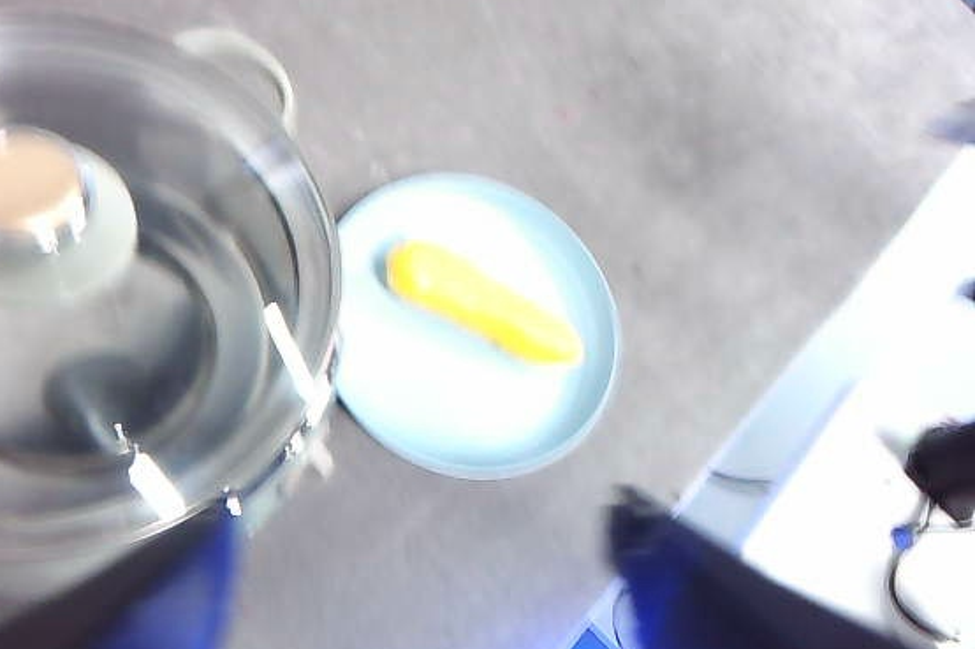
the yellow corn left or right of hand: Right.
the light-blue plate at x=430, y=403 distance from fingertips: 355 millimetres.
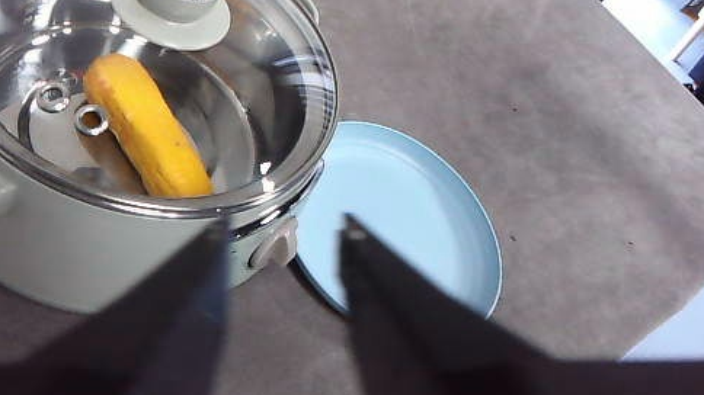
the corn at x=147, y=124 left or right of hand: Left.
